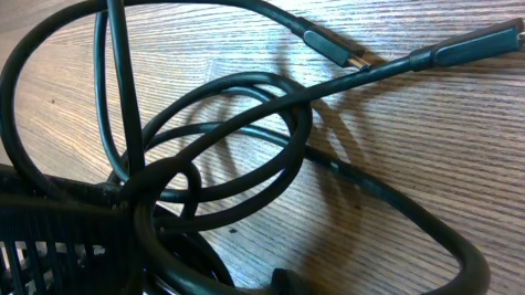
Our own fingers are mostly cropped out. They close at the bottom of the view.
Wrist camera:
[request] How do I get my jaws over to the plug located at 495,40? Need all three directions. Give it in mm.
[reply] right by 84, up by 58, forward by 38
